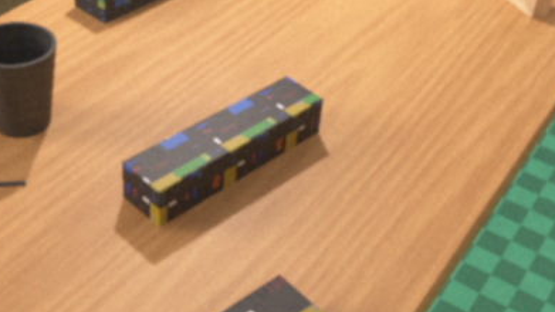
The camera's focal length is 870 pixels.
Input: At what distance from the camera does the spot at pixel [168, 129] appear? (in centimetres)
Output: 75.2 cm
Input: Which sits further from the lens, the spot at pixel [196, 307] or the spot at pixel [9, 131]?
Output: The spot at pixel [9, 131]
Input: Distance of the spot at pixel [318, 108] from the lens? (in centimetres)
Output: 74.3 cm
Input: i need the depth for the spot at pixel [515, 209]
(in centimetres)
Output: 175.3 cm
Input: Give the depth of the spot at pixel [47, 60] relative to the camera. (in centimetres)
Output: 68.7 cm
